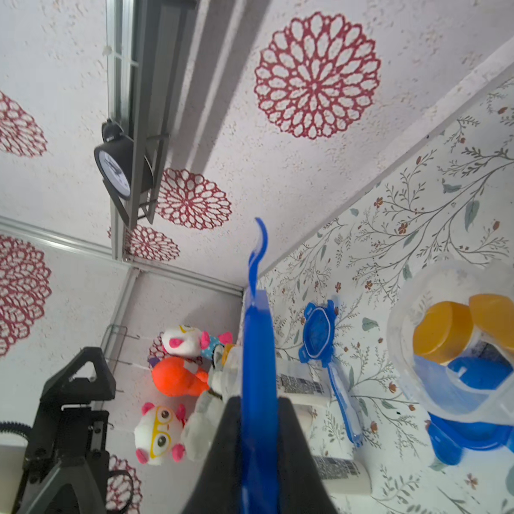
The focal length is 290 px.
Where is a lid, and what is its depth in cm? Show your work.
Pixel: (443, 330)
Edges: (431, 361), (455, 302)
Span in the image = √((455 - 431)² + (361 - 302)²) = 64 px
True span ≈ 3.8 cm
Depth = focal length · true span / span in the image = 290 · 3.8 / 64 = 17.2 cm
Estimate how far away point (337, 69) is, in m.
0.384
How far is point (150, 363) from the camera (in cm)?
85.2
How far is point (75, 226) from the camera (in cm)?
81.2
